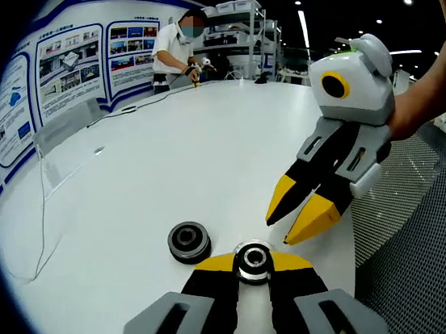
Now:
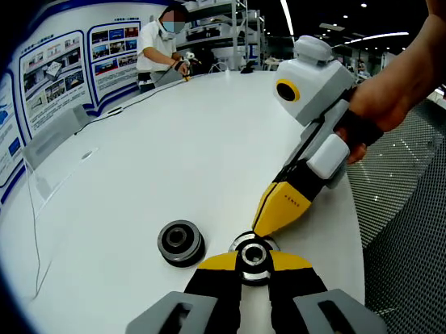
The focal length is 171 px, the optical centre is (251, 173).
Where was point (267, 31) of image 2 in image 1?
[284, 42]
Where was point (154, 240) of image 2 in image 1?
[164, 238]
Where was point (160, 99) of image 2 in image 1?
[174, 102]
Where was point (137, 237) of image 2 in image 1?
[146, 233]
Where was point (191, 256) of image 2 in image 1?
[198, 254]
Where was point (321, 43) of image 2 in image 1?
moved
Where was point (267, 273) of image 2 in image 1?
[267, 274]
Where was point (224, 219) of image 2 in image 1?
[231, 224]
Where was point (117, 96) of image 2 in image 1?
[131, 94]
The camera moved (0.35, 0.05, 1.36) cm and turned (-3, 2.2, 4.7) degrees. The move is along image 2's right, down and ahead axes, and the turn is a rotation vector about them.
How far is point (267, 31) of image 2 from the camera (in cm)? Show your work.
In image 1: (284, 42)
Lens distortion: too large to triangulate
Estimated depth ≈ 424.0 cm
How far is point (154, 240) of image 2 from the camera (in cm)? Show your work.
In image 1: (164, 238)
Lens distortion: too large to triangulate
Estimated depth ≈ 14.8 cm
